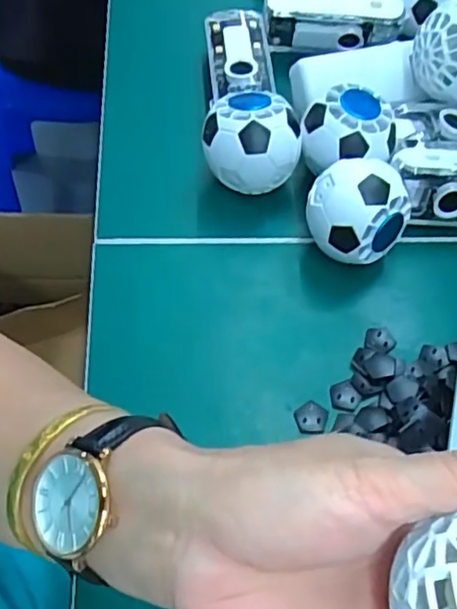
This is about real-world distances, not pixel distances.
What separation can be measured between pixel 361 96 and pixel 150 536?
0.326m

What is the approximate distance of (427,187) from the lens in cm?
39.3

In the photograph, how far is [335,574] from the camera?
183 mm

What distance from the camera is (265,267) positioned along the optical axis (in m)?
0.400

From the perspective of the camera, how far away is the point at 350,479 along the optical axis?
0.163 m

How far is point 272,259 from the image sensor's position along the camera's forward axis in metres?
0.404

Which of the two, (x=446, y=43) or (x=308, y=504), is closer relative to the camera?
(x=308, y=504)

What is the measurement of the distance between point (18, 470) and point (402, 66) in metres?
0.399

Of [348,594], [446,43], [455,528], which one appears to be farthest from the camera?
[446,43]

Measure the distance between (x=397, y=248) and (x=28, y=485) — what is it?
0.954 ft

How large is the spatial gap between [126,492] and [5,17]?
87.6 centimetres

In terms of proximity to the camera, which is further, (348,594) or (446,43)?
(446,43)

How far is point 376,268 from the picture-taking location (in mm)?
393

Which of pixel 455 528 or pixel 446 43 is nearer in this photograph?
pixel 455 528

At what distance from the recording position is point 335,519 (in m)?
0.159

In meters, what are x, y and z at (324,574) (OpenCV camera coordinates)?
(0.031, 0.089, 0.181)

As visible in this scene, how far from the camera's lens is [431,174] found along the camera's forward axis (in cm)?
38.7

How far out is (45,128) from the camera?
1.408 meters

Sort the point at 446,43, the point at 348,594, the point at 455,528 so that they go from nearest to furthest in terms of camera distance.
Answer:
the point at 455,528, the point at 348,594, the point at 446,43

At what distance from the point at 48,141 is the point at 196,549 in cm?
139.2

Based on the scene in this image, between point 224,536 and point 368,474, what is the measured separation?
4.6 centimetres

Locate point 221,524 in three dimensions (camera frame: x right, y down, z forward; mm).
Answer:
(-2, 65, 166)

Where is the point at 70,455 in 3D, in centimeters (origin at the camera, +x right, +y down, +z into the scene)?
(-5.2, 5.1, 19.5)
